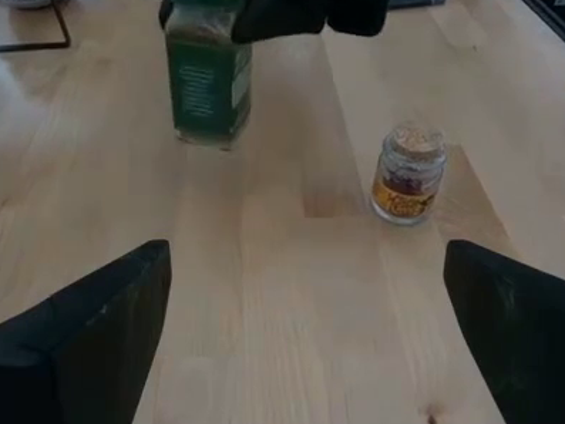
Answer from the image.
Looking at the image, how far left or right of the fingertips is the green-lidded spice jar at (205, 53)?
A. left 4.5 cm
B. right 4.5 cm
A. left 4.5 cm
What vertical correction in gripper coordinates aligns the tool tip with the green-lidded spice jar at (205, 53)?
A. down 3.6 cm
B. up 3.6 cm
B. up 3.6 cm
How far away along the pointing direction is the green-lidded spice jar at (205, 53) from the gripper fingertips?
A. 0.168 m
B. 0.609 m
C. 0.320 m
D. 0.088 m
A. 0.168 m
